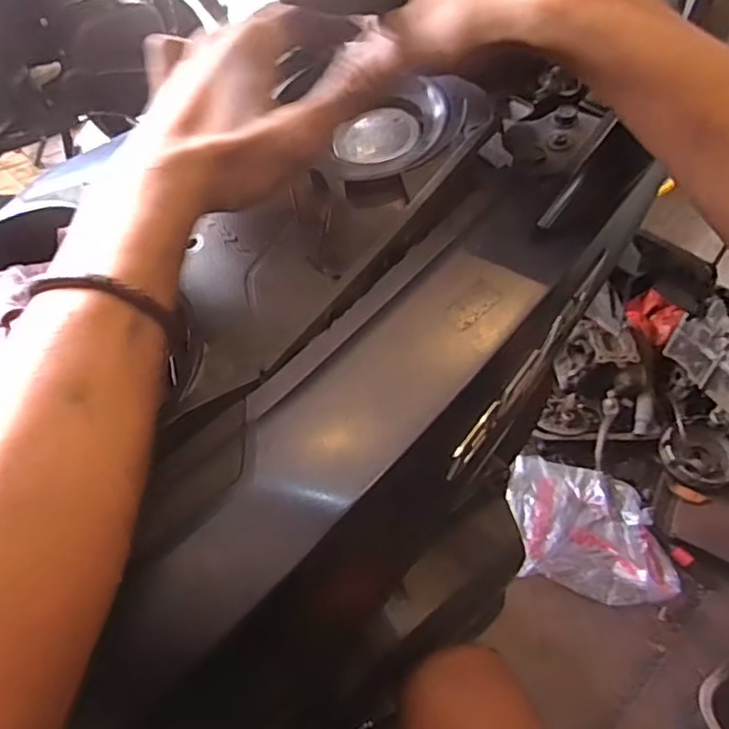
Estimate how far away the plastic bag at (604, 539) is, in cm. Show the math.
Endpoints: (511, 509), (672, 562)
Physical size ≈ 29.2 cm
Apparent size = √((672 − 511)² + (562 − 509)²) = 169 px
Focal length ≈ 620 px
Distance = focal length × physical size ÷ apparent size = 620 × 29.2 ÷ 169 = 107.1 cm
